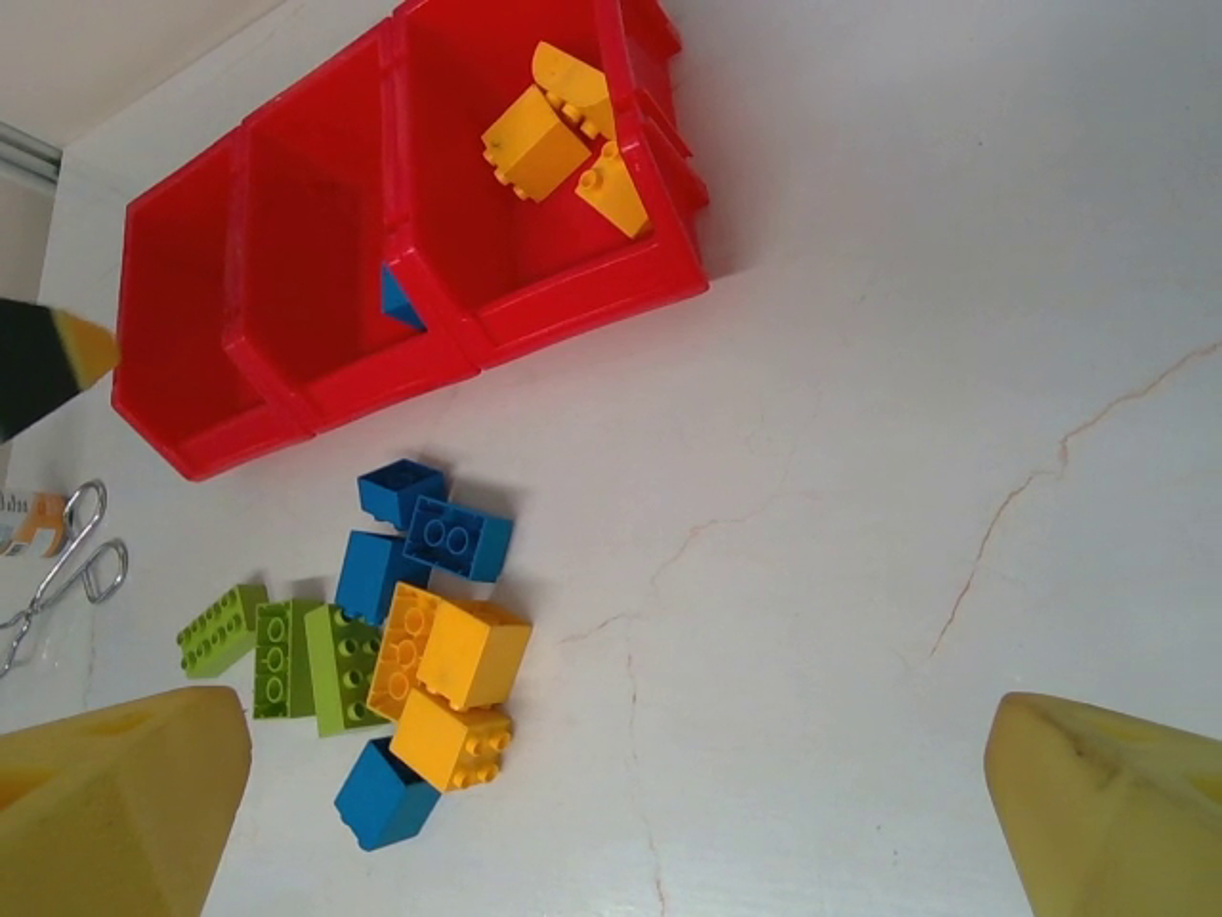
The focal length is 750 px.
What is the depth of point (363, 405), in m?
0.398
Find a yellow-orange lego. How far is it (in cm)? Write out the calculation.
Location: (451, 746)
Edges: (399, 725), (498, 760)
Span in pixels = √((498 - 399)² + (760 - 725)²) = 105 px
Real span ≈ 4.8 cm
Distance from the camera = focal length × real span / span in pixels = 750 × 4.8 / 105 = 34.3 cm
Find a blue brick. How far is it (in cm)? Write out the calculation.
Location: (375, 562)
Edges: (373, 625), (393, 538)
Span in pixels = √((393 - 373)² + (625 - 538)²) = 89 px
Real span ≈ 4.4 cm
Distance from the camera = focal length × real span / span in pixels = 750 × 4.4 / 89 = 37.1 cm
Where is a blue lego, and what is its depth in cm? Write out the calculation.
Location: (384, 801)
Edges: (353, 769), (414, 835)
Span in pixels = √((414 - 353)² + (835 - 769)²) = 90 px
Real span ≈ 4.4 cm
Distance from the camera = focal length × real span / span in pixels = 750 × 4.4 / 90 = 36.7 cm
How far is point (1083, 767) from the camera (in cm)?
7.6
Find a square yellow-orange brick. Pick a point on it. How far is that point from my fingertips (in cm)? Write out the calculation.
Where the fingertips would meet: at (618, 726), depth ≈ 9.4 cm
Square yellow-orange brick: at (478, 644), depth ≈ 32.8 cm
Forward = object depth - fingertip depth = 32.8 - 9.4 = 23.4 cm
Right of the fingertips ≈ -5.8 cm
Down from the fingertips ≈ 4.8 cm
Total distance = √(forward² + right² + down²) = √(23.4² + (-5.8)² + 4.8²) = 24.6 cm
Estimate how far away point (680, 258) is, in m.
0.302
